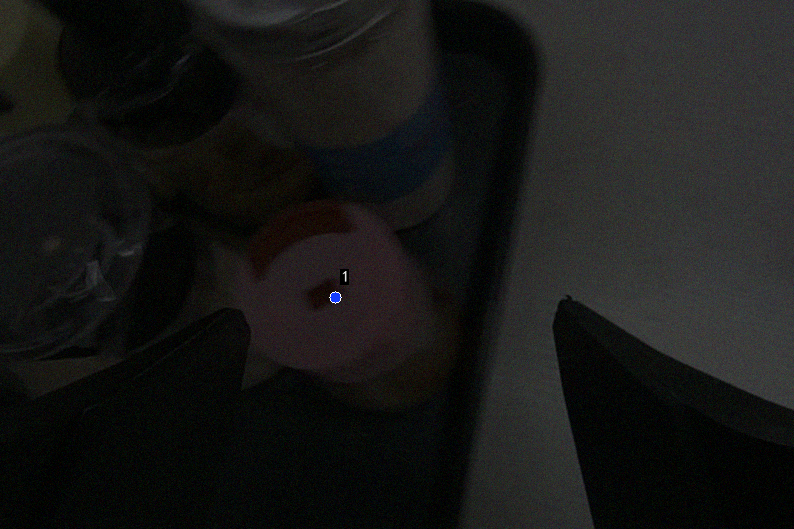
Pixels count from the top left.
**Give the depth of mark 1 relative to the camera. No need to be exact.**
16 centimetres, roughly.

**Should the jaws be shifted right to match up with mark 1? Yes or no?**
no

